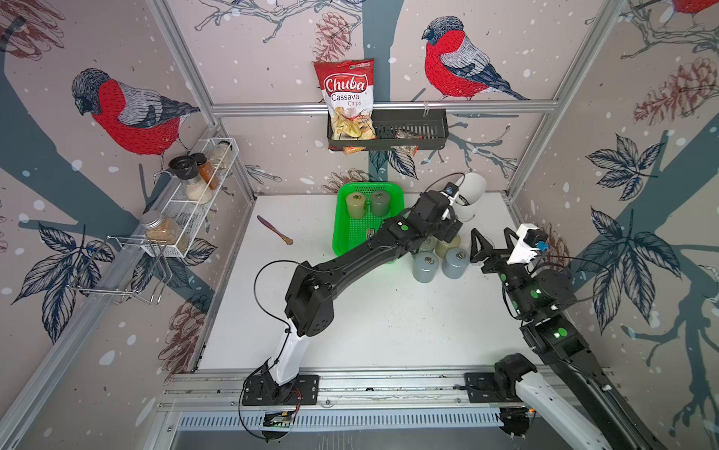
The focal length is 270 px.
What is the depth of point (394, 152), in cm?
114.6
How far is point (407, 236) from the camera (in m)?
0.58
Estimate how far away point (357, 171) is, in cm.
119.4
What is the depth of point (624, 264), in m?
0.73
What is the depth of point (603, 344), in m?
0.80
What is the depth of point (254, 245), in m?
1.07
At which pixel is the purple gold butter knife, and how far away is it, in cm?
(288, 241), 106.9 cm
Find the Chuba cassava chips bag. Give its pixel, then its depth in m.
(349, 106), 0.852 m
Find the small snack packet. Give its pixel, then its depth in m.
(403, 134), 0.925 m
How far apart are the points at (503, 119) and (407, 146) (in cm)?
42.4
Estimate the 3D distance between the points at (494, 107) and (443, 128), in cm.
19.4
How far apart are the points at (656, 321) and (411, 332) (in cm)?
59.8
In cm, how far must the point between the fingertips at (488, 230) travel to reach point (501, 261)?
10.9
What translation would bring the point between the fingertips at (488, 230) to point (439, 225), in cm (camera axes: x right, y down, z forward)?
-11.0, -1.0, 4.3
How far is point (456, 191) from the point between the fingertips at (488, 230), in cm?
12.3
